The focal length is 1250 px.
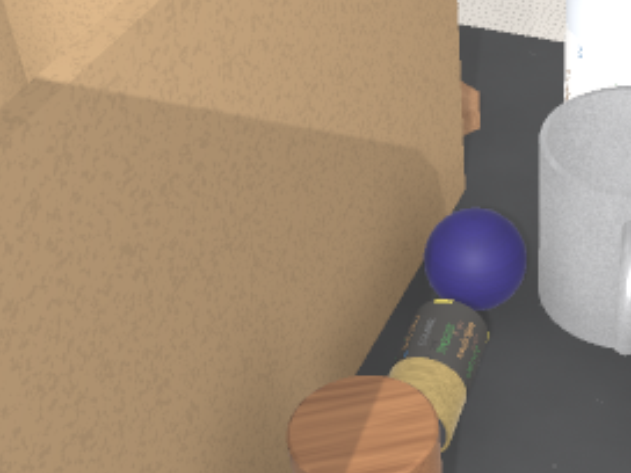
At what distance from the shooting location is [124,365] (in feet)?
1.204

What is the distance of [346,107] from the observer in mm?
481

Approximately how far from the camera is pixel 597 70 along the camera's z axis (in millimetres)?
556

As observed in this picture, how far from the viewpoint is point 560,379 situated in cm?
52.6

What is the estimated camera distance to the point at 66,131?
12.71 inches
